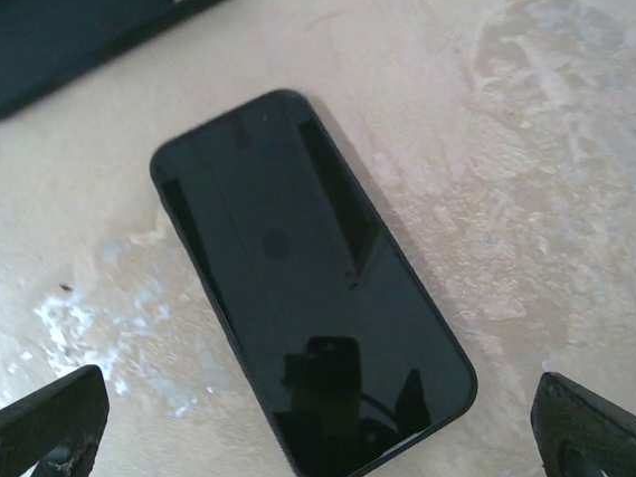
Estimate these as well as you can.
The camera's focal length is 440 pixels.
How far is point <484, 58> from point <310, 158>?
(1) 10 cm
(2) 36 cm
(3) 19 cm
1
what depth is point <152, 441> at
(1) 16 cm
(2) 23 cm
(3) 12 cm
1
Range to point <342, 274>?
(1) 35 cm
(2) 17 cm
2
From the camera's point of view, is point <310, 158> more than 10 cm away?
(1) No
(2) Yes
2
